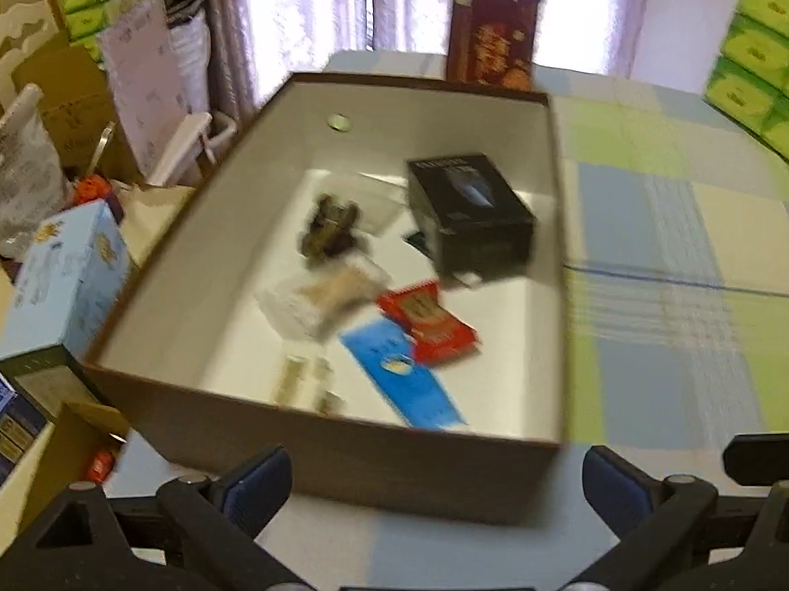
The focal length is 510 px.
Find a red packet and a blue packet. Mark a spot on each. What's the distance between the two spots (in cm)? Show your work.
Red packet: pixel (429, 322), depth ≈ 36.7 cm
Blue packet: pixel (401, 377), depth ≈ 35.3 cm
Gap in the image plane ≈ 4.3 cm
Depth gap = 36.7 − 35.3 = 1.4 cm
Distance = √(gap in the image plane² + depth gap²) = √(4.3² + 1.4²) = 4.5 cm
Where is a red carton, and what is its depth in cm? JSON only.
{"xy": [492, 34], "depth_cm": 53.1}
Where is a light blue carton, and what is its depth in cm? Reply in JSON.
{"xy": [68, 274], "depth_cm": 52.0}
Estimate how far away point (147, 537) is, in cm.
7.8
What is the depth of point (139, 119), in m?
0.962
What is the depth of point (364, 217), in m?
0.466
